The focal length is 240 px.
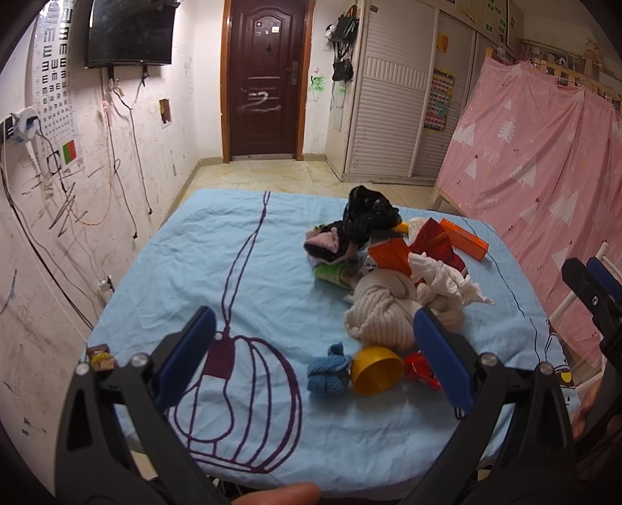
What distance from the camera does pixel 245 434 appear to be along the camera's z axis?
12.4 cm

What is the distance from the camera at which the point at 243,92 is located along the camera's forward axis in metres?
2.019

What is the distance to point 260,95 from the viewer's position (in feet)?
6.856

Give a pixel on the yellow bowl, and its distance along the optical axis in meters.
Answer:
(375, 368), 0.164 meters

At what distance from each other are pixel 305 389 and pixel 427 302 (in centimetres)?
12.9

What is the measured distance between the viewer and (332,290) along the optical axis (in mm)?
244

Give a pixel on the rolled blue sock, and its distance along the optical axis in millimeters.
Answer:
(329,373), 158 millimeters

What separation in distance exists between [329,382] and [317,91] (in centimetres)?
261.3

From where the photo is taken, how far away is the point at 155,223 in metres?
1.285

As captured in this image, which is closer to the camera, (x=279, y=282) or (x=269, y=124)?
(x=279, y=282)

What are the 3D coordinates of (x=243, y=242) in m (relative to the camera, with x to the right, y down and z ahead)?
(-0.087, -0.004, 0.288)

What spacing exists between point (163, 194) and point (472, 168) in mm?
2229

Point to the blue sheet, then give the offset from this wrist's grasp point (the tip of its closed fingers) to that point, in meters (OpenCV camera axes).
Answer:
(241,272), offset (-0.078, -0.006, 0.120)

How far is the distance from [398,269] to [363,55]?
2051 millimetres

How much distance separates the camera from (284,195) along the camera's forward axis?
1.282 ft

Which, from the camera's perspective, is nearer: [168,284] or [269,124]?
[168,284]

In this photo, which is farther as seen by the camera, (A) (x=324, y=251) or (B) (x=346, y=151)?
(B) (x=346, y=151)

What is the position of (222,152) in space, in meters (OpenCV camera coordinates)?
(-1.020, -1.033, 2.386)

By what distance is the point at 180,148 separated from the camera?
1710mm

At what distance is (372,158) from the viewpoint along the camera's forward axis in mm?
2146
